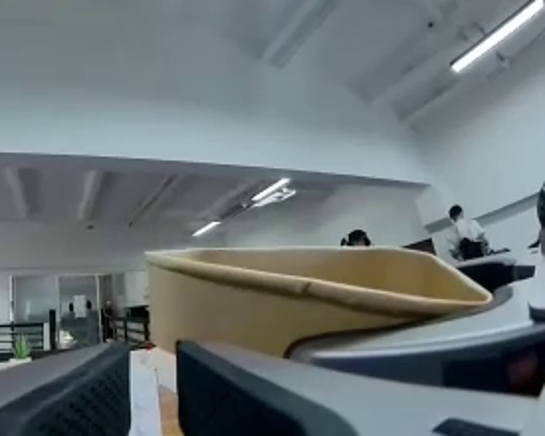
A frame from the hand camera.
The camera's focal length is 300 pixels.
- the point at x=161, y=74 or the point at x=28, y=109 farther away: The point at x=161, y=74
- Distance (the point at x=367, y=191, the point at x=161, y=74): 4.6 m
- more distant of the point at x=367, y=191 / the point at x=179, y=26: The point at x=367, y=191
